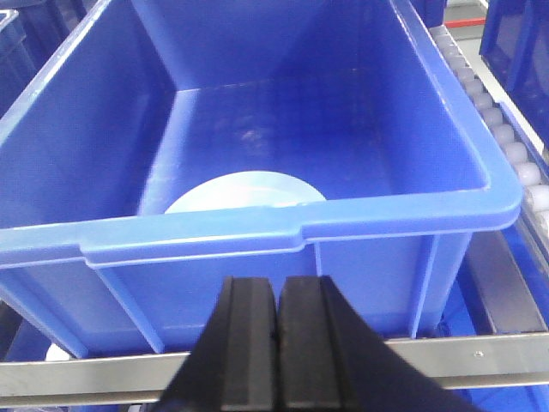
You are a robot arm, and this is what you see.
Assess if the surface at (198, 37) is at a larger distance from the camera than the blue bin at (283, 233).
yes
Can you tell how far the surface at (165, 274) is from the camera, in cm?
27.0cm
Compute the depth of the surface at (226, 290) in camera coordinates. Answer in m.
0.104m
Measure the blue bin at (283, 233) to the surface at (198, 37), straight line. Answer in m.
0.488m
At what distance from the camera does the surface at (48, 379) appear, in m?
0.366m
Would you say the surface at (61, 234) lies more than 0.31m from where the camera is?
no
